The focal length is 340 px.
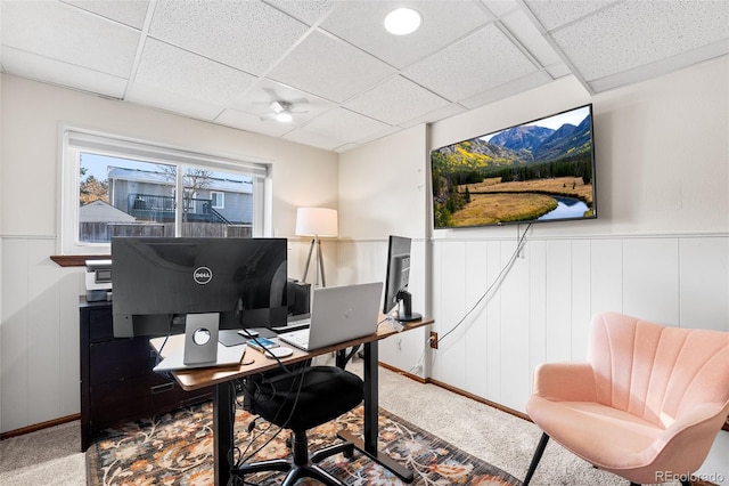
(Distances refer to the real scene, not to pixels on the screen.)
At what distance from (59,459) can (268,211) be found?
7.77 feet

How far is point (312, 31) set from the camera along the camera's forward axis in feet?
5.82

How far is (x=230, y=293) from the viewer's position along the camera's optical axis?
133 cm

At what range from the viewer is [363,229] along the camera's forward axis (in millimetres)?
3697

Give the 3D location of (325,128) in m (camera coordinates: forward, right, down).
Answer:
(3.21, -0.38, -1.09)

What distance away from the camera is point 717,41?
1.59 meters

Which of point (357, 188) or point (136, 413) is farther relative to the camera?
point (357, 188)

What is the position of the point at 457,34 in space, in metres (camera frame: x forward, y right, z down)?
(1.79, 0.50, -1.11)

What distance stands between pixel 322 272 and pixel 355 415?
1.57 meters

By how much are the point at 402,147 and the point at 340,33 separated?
5.20ft

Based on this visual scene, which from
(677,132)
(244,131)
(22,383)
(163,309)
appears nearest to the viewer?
(163,309)

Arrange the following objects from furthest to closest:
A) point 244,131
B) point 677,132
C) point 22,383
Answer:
1. point 244,131
2. point 22,383
3. point 677,132

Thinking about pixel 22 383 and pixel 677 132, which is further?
pixel 22 383

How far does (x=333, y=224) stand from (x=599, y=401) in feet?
8.42

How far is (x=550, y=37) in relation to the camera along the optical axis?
5.35 feet

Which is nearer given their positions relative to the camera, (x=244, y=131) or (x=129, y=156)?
(x=129, y=156)

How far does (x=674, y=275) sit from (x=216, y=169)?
11.7 ft

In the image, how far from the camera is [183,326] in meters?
1.29

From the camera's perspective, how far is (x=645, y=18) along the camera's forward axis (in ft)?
4.77

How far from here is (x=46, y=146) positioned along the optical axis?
2340mm

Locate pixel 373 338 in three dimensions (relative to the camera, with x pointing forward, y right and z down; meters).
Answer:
(1.66, 0.04, 0.47)

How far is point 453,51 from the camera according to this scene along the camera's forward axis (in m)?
1.94

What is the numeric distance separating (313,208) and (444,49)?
2.06 metres
